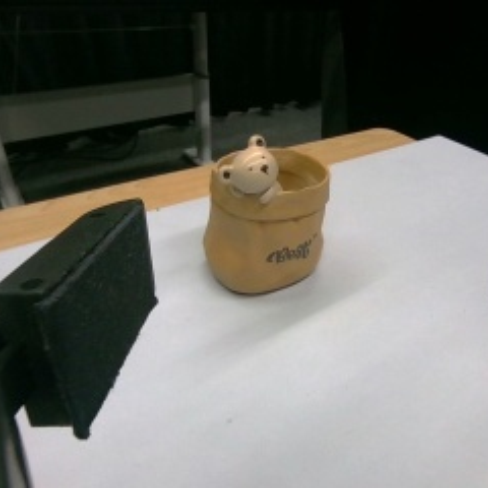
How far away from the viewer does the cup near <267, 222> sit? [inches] 10.7
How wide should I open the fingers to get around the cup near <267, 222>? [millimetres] 73
